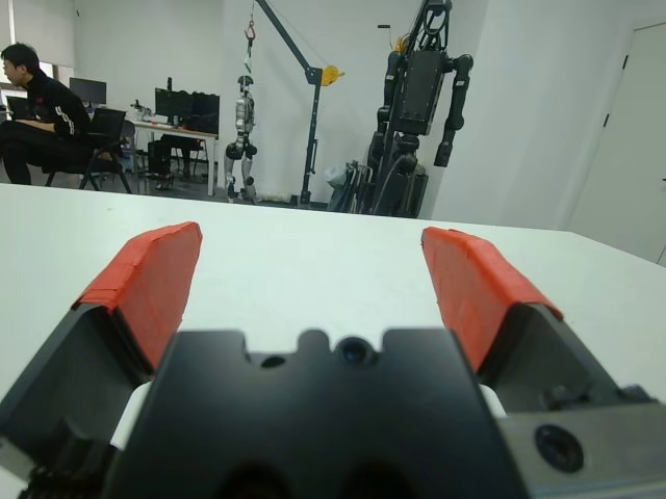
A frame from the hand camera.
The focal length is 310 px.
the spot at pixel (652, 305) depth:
0.44m.
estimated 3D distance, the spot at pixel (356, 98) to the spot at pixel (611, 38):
2.37m.
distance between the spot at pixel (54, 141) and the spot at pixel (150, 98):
1.91m.
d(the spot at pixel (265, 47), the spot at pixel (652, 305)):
3.59m.
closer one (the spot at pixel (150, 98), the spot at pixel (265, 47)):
The spot at pixel (265, 47).
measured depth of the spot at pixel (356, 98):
3.36m.
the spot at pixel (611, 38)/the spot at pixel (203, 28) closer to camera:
The spot at pixel (611, 38).
